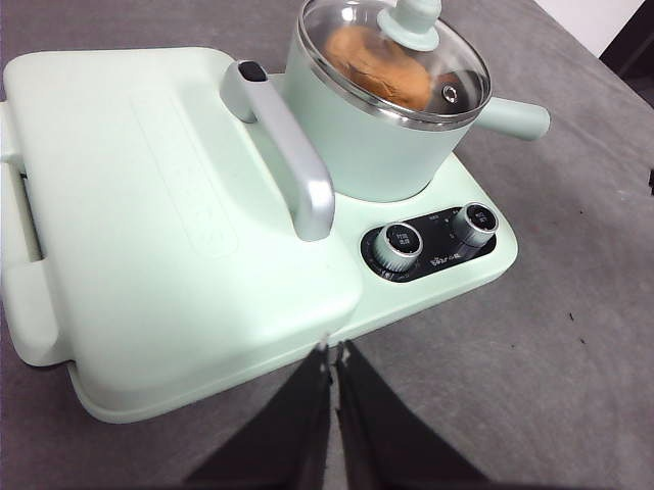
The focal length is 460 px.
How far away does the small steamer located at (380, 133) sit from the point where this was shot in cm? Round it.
32

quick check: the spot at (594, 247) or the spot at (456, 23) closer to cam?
spot at (594, 247)

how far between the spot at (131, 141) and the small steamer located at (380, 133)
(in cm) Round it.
16

